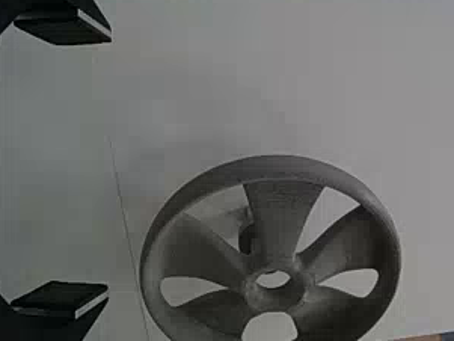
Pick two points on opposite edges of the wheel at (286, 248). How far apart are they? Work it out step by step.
Actual span ≈ 26.7 cm
Opposite edges: (144, 248), (398, 248)
Span in the image = 398 - 144 = 254 px
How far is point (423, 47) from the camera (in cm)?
44.5
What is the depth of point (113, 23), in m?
0.392
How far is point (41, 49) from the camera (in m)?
0.392
